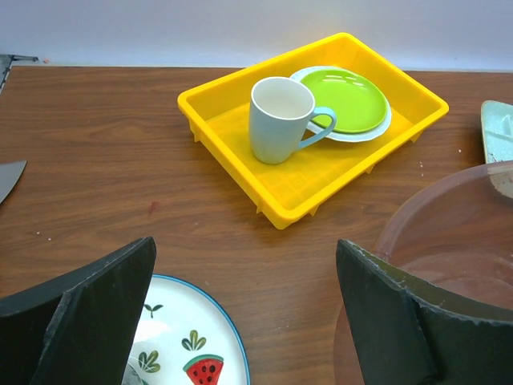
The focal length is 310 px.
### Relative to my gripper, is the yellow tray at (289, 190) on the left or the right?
right

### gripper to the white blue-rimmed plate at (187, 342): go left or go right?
left

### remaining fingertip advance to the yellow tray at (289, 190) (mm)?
223

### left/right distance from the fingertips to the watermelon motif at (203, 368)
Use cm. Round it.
4 to the left

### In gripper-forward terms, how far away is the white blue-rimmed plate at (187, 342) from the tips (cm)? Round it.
1

